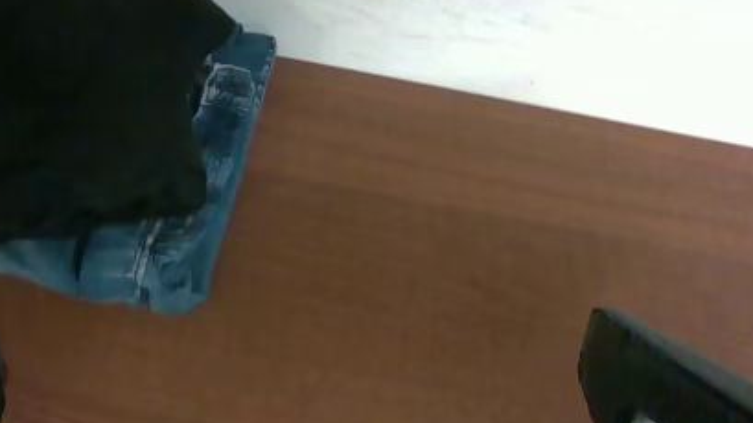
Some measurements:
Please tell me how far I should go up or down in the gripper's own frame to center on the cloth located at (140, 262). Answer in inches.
8.7 inches down
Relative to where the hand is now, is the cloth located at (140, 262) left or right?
left
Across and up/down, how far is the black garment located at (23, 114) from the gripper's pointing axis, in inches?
7.9 inches to the left and 4.3 inches down
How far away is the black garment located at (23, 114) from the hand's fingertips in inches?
15.6 inches
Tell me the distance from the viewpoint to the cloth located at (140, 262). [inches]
18.1 inches
